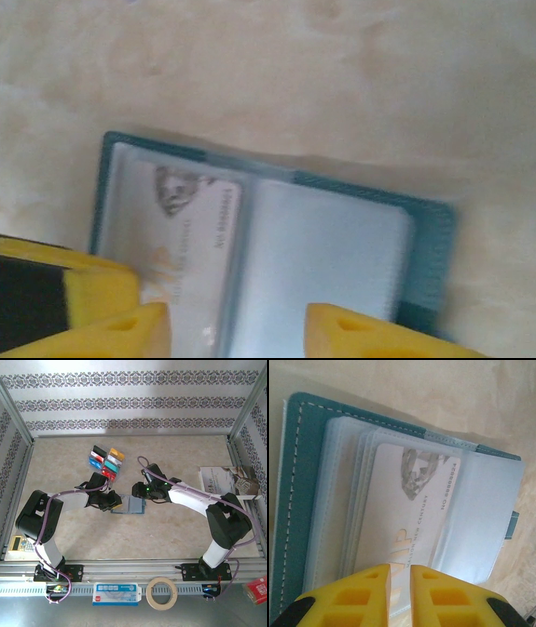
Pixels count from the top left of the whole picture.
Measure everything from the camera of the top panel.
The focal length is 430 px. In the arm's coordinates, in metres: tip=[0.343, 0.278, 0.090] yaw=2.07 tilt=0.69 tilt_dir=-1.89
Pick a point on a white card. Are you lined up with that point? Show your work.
White card: pixel (199, 245)
Going straight down, the gripper lands at: (336, 263)
Offset right in the image ≈ -0.056 m
Offset up in the image ≈ 0.004 m
Image right, in the arm's axes = (cos(yaw), sin(yaw)) = (cos(2.07), sin(2.07)) = (-0.479, 0.878)
Image up, in the arm's axes = (-sin(yaw), cos(yaw)) = (-0.878, -0.479)
Move = offset right * image right + offset up * image up = -0.056 * (-0.479, 0.878) + 0.004 * (-0.878, -0.479) = (0.023, -0.051) m
Goal = tip + move = (0.343, 0.278) + (0.023, -0.051) = (0.366, 0.227) m
Distance to move = sqrt(0.023^2 + (-0.051)^2) = 0.056 m
Lined up (within 0.02 m)? 0.056 >= 0.02, so no
